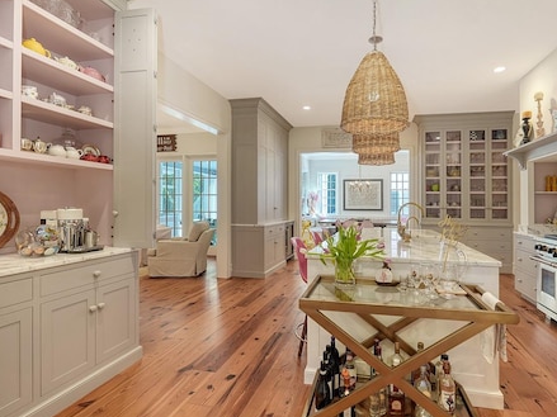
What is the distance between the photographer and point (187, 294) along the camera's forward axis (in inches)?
172

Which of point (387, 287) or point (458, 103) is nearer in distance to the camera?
point (387, 287)

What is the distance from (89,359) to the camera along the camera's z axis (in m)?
2.16

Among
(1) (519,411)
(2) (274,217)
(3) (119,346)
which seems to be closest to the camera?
(1) (519,411)

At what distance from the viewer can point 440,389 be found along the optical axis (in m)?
1.59

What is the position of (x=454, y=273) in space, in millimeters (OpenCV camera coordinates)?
(1059, 387, 1753)

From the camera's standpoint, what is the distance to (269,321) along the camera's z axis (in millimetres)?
3306

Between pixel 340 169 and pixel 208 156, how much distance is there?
4511 millimetres

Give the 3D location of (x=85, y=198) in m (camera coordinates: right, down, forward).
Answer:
(-1.48, -0.08, 2.66)

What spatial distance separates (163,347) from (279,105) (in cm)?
417

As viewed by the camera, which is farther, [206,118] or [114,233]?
[206,118]

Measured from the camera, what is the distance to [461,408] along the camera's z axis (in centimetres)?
164

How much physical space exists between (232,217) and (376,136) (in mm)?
2933

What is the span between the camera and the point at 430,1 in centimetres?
252

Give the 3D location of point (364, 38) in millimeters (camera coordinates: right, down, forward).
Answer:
(904, -1744, 3153)

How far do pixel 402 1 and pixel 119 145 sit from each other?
8.47 feet

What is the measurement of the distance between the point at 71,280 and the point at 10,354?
438 millimetres

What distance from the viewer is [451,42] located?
10.2 ft

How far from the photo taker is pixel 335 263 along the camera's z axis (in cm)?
188

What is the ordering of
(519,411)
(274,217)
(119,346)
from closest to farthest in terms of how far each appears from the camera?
(519,411), (119,346), (274,217)

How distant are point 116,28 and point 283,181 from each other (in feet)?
14.3

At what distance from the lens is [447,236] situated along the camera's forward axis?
2.05 metres

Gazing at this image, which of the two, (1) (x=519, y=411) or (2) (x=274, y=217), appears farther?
(2) (x=274, y=217)
